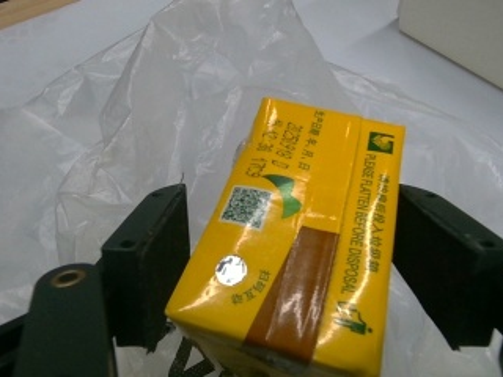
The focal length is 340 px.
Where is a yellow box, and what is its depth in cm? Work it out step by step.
Position in the image: (275, 305)
Opposite edges: (205, 231), (392, 250)
Size in the image = √((392 − 205)² + (250 − 231)²) = 188 px
Physical size ≈ 3.8 cm
Depth = focal length × physical size / size in the image = 340 × 3.8 / 188 = 6.9 cm
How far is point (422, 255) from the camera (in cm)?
8.2
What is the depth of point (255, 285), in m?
0.066
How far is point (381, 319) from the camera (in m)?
0.063
